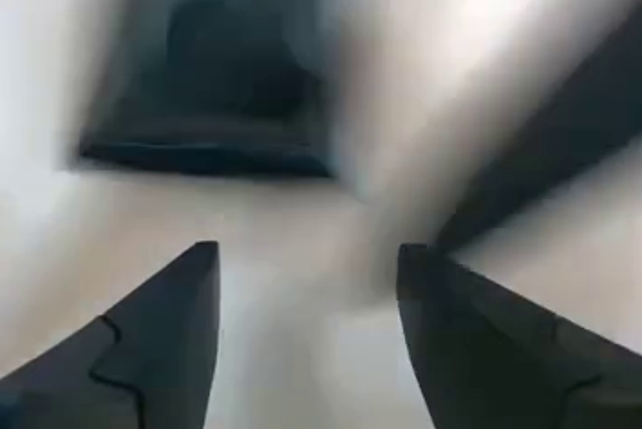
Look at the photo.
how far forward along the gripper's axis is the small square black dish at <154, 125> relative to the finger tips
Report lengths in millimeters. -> 26 mm
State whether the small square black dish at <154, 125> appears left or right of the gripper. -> left
